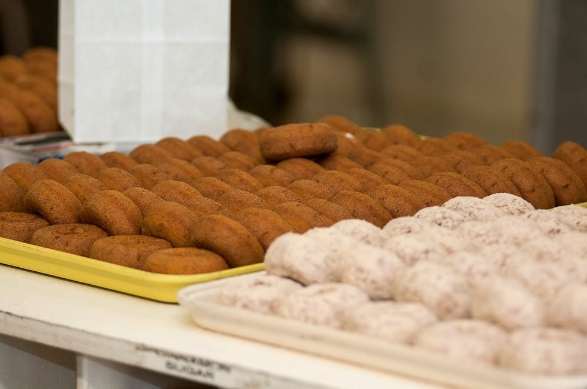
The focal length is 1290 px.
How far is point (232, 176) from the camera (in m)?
1.54
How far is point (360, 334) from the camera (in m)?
1.07
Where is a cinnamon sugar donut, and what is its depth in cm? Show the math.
Position in the image: (184, 261)
Opposite edges: (143, 262), (225, 261)
Size in the image = √((225 − 143)² + (262 − 261)²) = 82 px
Physical size ≈ 8.0 cm
Distance from the camera = focal length × physical size ÷ size in the image = 1290 × 8.0 ÷ 82 = 125.9 cm
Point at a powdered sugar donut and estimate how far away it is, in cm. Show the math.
Position in the image: (388, 320)
Opposite edges: (345, 320), (435, 320)
Size in the image = 435 − 345 = 90 px
Physical size ≈ 7.6 cm
Distance from the camera = focal length × physical size ÷ size in the image = 1290 × 7.6 ÷ 90 = 108.9 cm
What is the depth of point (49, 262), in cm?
133.4
